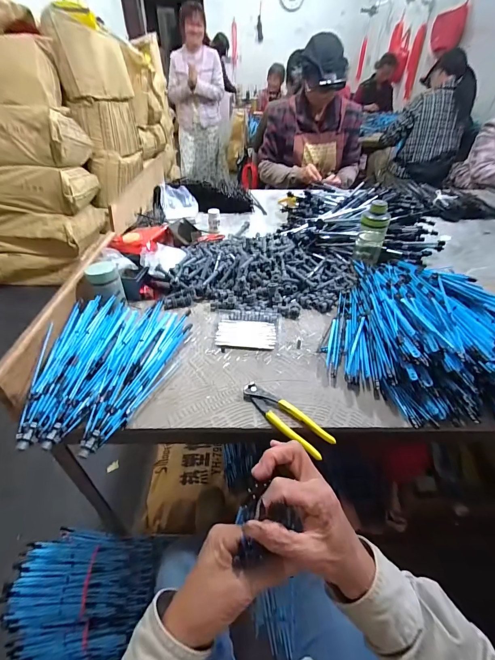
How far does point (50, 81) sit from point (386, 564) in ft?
7.626

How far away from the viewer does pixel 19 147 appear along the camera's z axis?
1640 mm

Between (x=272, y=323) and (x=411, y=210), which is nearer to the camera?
(x=272, y=323)

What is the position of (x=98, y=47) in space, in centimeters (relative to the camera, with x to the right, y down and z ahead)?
(-80.5, -152.1, 172.1)

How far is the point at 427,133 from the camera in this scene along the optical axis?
1.687 metres

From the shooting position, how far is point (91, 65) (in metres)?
1.749

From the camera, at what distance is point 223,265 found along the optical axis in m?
0.791

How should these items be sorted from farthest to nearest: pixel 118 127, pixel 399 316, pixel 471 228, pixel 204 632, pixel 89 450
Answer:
1. pixel 118 127
2. pixel 471 228
3. pixel 399 316
4. pixel 89 450
5. pixel 204 632

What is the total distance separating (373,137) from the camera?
1.923 m

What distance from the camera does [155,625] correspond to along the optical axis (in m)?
0.256

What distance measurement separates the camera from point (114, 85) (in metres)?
1.905

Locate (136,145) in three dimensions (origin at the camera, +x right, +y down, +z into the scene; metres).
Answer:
(-0.797, -1.328, 2.304)

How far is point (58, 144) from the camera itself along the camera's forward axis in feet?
5.286

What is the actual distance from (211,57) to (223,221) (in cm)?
177.0

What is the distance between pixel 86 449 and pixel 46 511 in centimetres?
96.1

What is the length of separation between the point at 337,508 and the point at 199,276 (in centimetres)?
59.9

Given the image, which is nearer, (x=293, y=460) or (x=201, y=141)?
(x=293, y=460)

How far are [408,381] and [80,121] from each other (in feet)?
7.404

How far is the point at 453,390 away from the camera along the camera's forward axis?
1.654 ft

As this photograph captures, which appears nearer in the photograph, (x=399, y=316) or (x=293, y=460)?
(x=293, y=460)

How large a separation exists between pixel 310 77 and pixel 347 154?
352mm

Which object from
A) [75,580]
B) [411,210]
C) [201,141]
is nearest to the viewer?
[75,580]

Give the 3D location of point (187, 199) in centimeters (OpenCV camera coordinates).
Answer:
(-21.0, -45.5, 111.6)
